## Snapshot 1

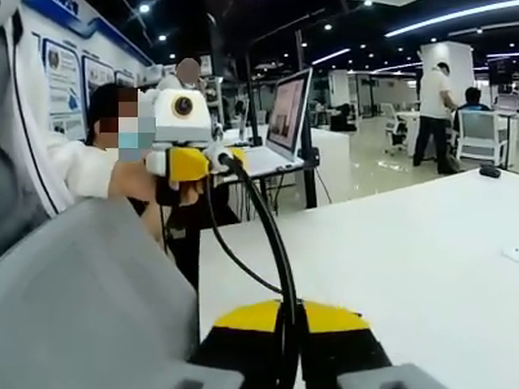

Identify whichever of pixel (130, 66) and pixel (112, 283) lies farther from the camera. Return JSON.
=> {"value": "pixel (130, 66)"}
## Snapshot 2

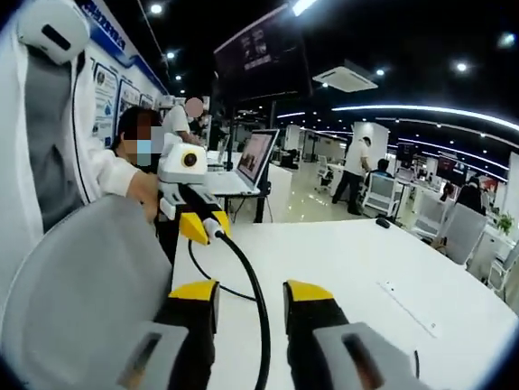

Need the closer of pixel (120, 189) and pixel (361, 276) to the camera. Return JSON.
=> {"value": "pixel (120, 189)"}
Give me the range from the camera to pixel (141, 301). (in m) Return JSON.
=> {"value_m": 0.27}
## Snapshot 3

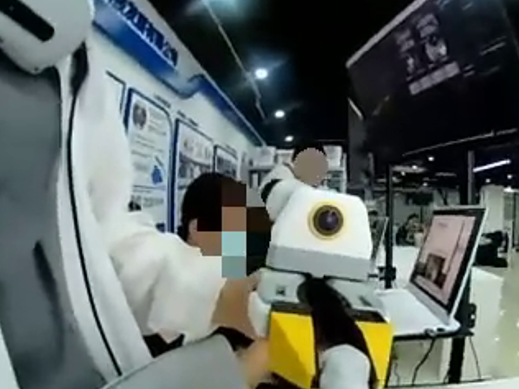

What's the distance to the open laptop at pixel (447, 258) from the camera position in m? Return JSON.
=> {"value_m": 0.65}
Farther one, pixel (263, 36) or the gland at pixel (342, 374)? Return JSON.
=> {"value": "pixel (263, 36)"}
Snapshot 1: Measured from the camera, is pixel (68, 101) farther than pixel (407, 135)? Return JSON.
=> {"value": false}
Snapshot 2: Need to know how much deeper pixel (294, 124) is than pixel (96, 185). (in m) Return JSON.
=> {"value_m": 5.01}
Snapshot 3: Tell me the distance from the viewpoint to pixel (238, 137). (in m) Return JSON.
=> {"value_m": 4.72}
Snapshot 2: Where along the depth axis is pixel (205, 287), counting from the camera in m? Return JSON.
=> {"value_m": 0.10}
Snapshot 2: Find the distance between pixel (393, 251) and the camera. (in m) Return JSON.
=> {"value_m": 0.65}
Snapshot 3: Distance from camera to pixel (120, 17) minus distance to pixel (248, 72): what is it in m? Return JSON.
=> {"value_m": -2.11}
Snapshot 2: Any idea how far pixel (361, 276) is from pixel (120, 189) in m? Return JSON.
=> {"value_m": 0.68}
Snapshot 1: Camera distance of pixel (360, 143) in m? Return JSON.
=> {"value_m": 4.91}
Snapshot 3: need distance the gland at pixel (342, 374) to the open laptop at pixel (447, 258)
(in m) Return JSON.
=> {"value_m": 0.65}
